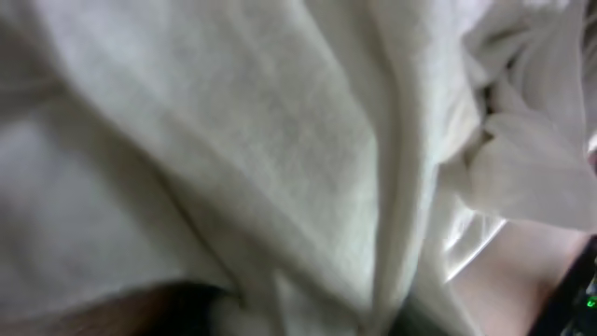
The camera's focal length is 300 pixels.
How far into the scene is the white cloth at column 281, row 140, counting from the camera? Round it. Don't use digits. nine centimetres
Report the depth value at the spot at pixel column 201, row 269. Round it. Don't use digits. eight centimetres
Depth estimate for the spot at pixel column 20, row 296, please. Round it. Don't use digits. seven centimetres
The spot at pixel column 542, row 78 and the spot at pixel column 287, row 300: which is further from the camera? the spot at pixel column 542, row 78
